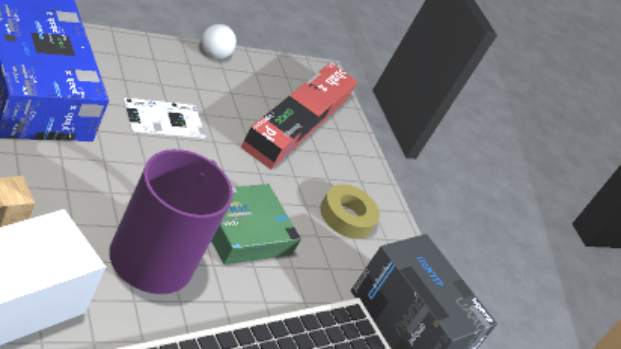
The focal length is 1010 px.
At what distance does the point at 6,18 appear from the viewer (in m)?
1.041

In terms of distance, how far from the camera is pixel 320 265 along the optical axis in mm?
1063

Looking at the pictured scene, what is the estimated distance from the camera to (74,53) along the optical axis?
1046 mm

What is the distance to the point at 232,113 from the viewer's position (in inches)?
46.61

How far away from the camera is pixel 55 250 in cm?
84.7

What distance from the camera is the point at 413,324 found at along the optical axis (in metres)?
0.990

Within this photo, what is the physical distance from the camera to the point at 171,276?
0.932 meters

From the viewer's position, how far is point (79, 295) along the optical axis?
865mm
